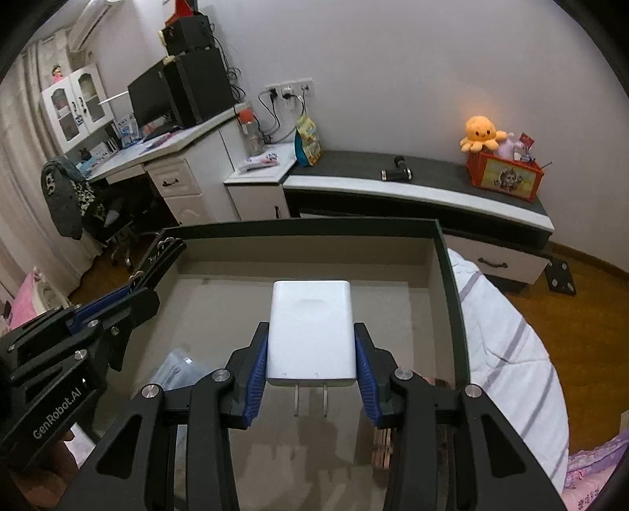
(1) Locate any box with one point. Not visible? Then just say 'unknown'.
Solution: column 452, row 299
(2) Distance from the spot at column 432, row 204 to the spot at column 245, row 172?
Solution: 82.1 centimeters.
(3) What's nearer the camera in this picture, the spot at column 296, row 261 or the spot at column 230, row 92?
Solution: The spot at column 296, row 261.
